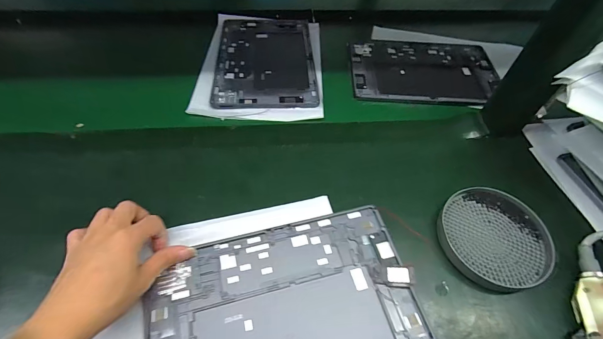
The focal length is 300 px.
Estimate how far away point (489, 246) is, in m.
0.329
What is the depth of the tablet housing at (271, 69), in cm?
53.8
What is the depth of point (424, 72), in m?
0.528
